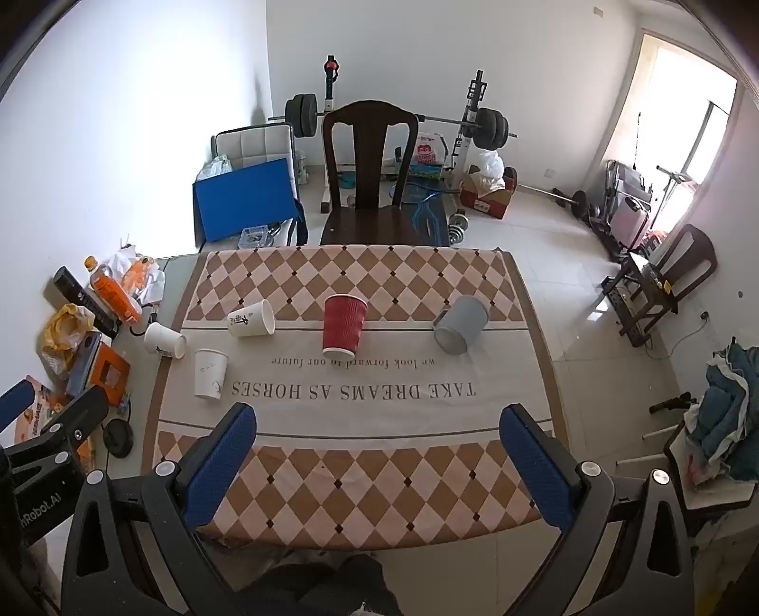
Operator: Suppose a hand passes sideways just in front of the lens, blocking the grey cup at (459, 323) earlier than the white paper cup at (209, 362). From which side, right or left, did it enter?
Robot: Right
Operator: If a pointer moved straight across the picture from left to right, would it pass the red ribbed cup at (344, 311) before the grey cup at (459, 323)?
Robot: Yes
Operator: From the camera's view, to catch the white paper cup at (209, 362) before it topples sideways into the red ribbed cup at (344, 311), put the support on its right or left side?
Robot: Right
